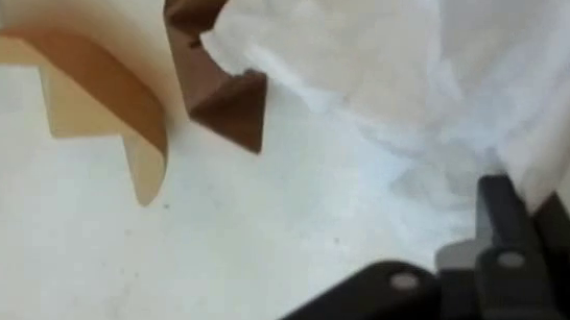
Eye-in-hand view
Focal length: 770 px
For this image, is the camera closer to the point at 425,42 or not, when compared with the tan block @ 95,96? (yes/no)
yes
I'd like the distance from the camera to the point at 482,285.
12.0 centimeters
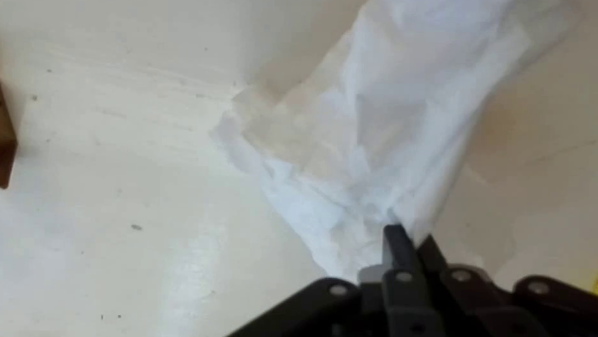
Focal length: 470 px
For this image, is the camera closer to the paper towel @ 386,121 or not, when compared with the point at 526,169? (yes/no)
yes
I'd like the distance from the camera to the point at 105,77.
22.8 centimeters
